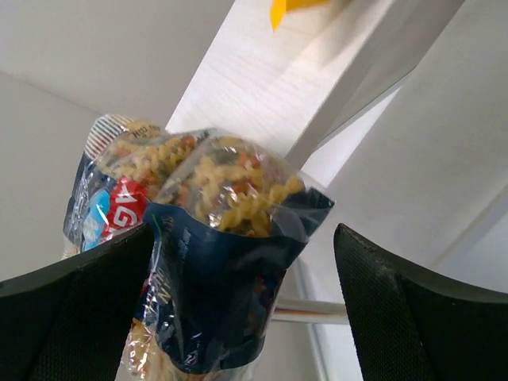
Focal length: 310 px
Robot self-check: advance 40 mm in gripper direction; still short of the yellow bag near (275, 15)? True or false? true
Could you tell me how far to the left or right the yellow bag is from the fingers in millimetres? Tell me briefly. My estimate is 16 mm right.
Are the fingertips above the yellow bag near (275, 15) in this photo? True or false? False.
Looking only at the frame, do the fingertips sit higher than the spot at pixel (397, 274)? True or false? True.
